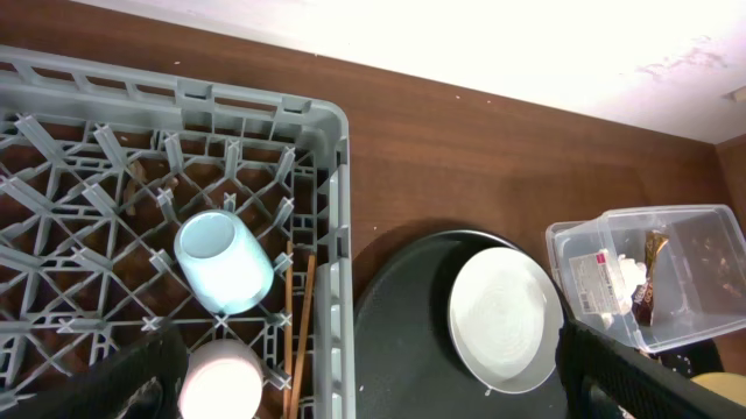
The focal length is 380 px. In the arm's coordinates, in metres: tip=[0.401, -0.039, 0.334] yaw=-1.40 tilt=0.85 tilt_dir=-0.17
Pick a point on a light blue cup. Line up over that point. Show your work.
Light blue cup: pixel (224, 261)
Spot straight below the gripper: (255, 340)
Error right in the image ~ -0.039 m
Error up in the image ~ 0.061 m
Image right, in the arm's axes = (cos(yaw), sin(yaw)) = (cos(-1.40), sin(-1.40)) = (0.170, -0.985)
Image up, in the arm's axes = (-sin(yaw), cos(yaw)) = (0.985, 0.170)
Move = error right * image right + error up * image up = -0.039 * (0.170, -0.985) + 0.061 * (0.985, 0.170) = (0.053, 0.049) m
New position = tip + move = (0.401, -0.039) + (0.053, 0.049) = (0.454, 0.010) m
Distance to move = sqrt(0.053**2 + 0.049**2) = 0.072 m
Lined up before the move (within 0.02 m)? 0.072 >= 0.02, so no
